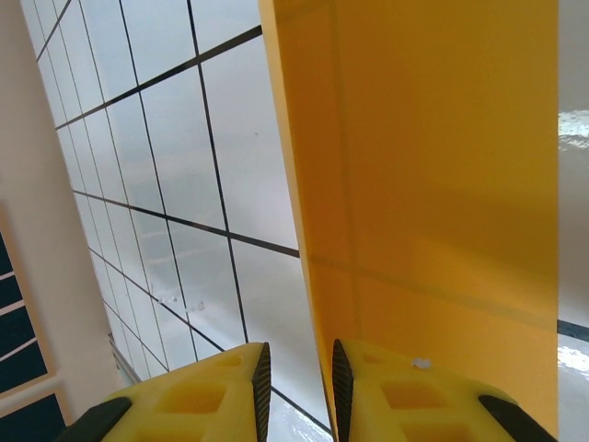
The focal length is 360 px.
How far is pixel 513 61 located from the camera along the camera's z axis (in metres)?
0.087

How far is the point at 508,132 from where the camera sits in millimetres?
93

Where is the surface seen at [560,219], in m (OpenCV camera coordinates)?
(0.066, -0.001, 0.089)

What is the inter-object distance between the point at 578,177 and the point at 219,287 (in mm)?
215

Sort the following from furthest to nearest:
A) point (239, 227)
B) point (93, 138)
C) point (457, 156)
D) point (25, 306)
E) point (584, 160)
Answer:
point (25, 306), point (93, 138), point (239, 227), point (457, 156), point (584, 160)

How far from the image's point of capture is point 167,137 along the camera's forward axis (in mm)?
256

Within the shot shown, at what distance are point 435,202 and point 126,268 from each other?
428mm

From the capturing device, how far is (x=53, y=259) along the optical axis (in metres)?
0.636

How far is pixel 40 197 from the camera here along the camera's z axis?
61.0 cm

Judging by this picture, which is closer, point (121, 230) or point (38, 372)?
point (121, 230)

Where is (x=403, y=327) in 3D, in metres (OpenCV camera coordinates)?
(0.041, 0.038, 0.136)

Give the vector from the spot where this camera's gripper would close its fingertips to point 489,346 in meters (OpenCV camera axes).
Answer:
(0.058, 0.003, 0.018)

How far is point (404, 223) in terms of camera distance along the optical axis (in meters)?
0.124

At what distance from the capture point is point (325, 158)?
0.476 ft

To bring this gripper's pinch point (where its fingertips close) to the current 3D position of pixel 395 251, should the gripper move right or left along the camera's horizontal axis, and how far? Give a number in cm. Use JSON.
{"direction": "right", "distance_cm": 3.4}

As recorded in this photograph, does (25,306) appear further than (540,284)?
Yes

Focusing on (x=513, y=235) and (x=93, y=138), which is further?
(x=93, y=138)

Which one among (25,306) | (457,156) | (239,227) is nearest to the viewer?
(457,156)

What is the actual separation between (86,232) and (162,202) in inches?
15.79

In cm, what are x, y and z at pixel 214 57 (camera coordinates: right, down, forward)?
(-4.1, -8.6, 18.5)

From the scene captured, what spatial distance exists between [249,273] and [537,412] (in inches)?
5.89

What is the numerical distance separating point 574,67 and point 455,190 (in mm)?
39

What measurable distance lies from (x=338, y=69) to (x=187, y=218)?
17.4 cm

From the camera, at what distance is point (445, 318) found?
0.121m

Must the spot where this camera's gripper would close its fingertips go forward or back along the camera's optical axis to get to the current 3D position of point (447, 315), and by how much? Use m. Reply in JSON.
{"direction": "forward", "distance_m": 0.027}

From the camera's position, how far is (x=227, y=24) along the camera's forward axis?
16.9 centimetres

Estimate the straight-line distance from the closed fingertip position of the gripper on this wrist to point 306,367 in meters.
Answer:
0.112
